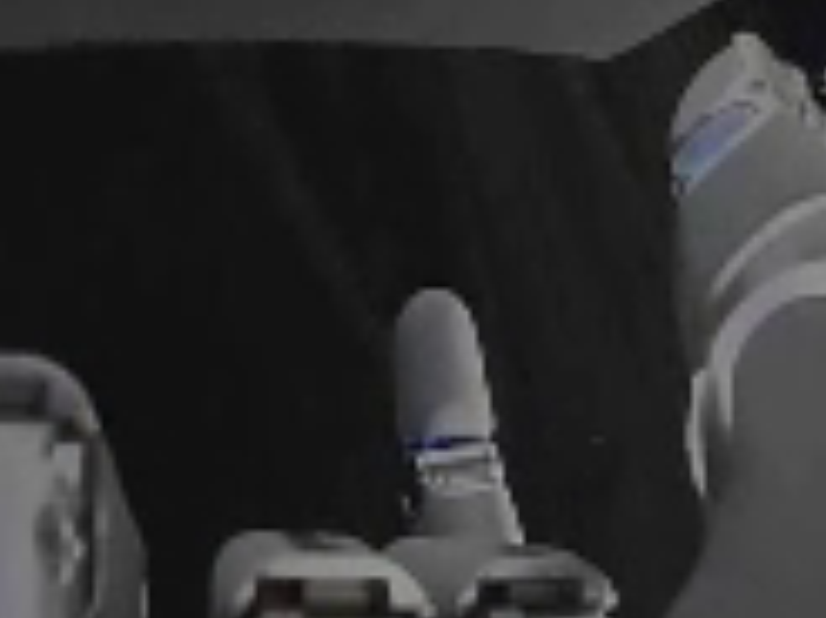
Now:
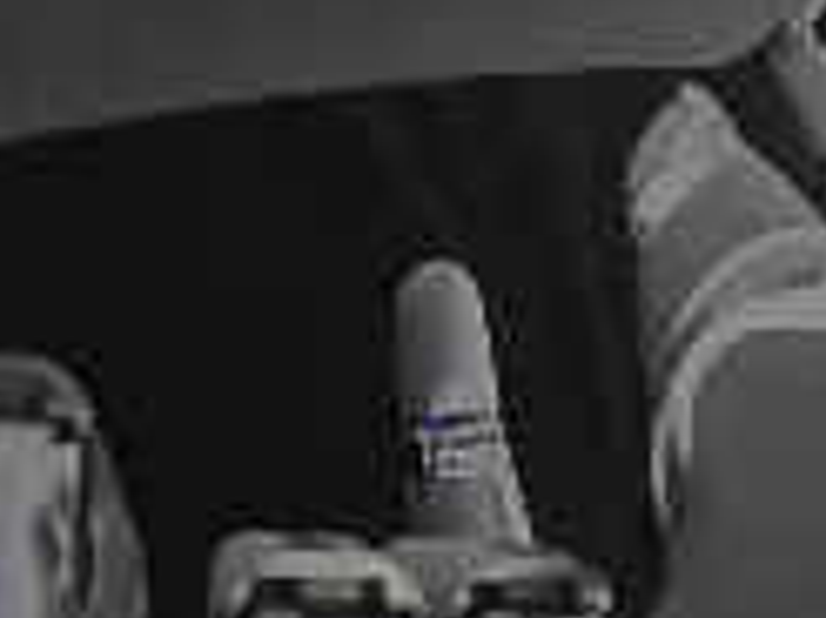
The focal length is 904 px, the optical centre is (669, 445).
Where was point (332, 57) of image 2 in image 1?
out of view
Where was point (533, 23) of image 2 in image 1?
out of view
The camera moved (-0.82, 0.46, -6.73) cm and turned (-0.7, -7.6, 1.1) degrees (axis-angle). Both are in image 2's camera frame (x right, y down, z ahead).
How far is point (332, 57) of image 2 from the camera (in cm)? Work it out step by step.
Match in image 1: out of view, so can't triangulate
Depth ≈ 39.6 cm
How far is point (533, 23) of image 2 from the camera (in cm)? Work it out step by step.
Match in image 1: out of view, so can't triangulate
Depth ≈ 49.9 cm
